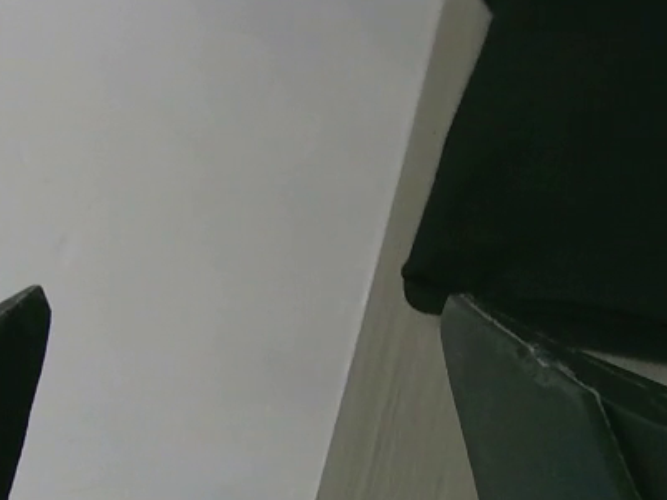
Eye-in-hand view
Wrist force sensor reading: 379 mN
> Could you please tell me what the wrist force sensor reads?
379 mN
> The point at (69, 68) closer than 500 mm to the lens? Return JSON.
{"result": true}
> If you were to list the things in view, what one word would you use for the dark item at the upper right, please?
Fabric
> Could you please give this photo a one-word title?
Gripper
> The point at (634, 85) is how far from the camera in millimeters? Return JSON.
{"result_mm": 281}
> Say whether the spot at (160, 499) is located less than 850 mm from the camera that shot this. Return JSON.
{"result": true}
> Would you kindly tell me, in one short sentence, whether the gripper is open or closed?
The gripper is open.
